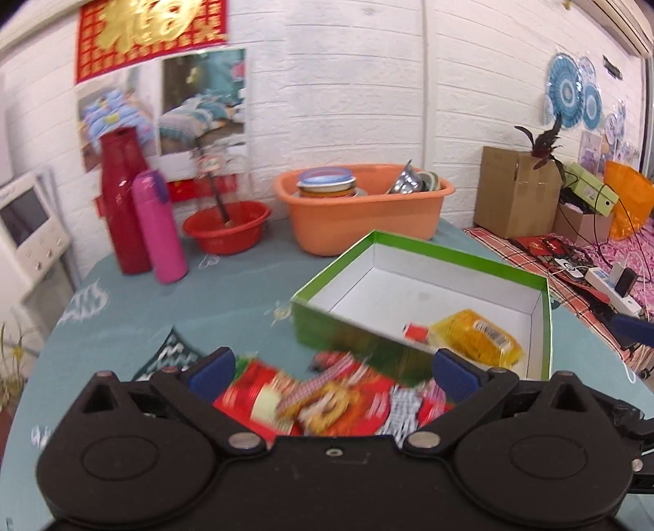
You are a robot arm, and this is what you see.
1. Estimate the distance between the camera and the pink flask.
Approx. 0.439 m
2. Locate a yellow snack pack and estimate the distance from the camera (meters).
(476, 337), 0.290 m
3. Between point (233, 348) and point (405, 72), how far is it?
Approx. 0.697 m
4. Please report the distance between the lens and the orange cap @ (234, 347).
No orange cap in view, so I can't say.
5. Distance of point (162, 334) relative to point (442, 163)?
Approx. 0.742 m
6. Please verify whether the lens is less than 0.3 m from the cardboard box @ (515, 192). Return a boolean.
False
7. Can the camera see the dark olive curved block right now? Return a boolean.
False
